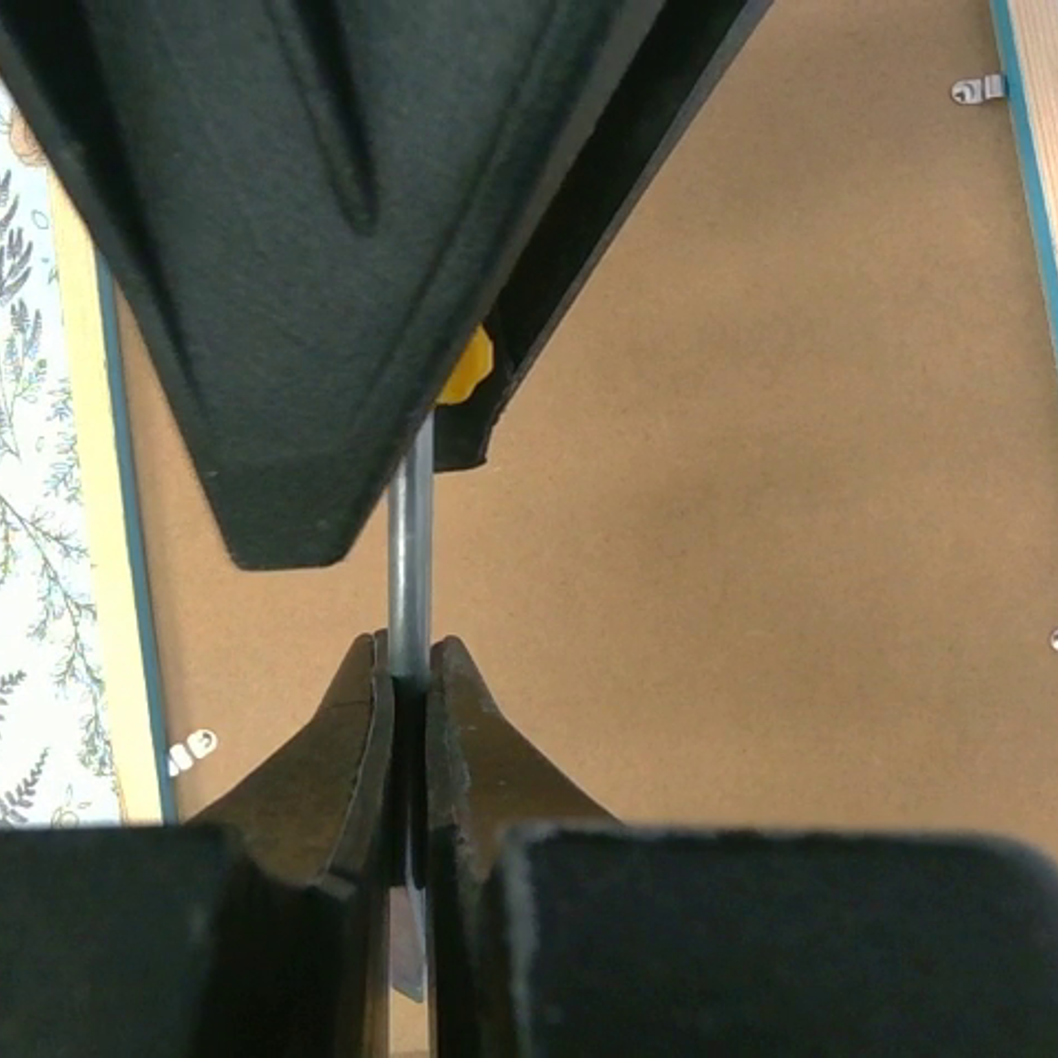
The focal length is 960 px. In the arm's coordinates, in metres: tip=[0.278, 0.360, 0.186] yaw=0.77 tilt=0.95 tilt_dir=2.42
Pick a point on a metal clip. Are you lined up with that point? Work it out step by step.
Metal clip: pixel (975, 89)
Where the gripper would land if it went straight down: (481, 630)
Error right in the image: about 0.164 m
Error up in the image: about 0.174 m
Image right, in the arm's axes = (cos(yaw), sin(yaw)) = (cos(0.77), sin(0.77)) = (0.718, 0.696)
Image up, in the arm's axes = (-sin(yaw), cos(yaw)) = (-0.696, 0.718)
Move = error right * image right + error up * image up = 0.164 * (0.718, 0.696) + 0.174 * (-0.696, 0.718) = (-0.003, 0.239) m
Target = tip + move = (0.278, 0.360) + (-0.003, 0.239) = (0.275, 0.599) m
Length of the move = sqrt((-0.003)^2 + 0.239^2) = 0.239 m
Lined up (within 0.02 m)? 0.239 >= 0.02, so no
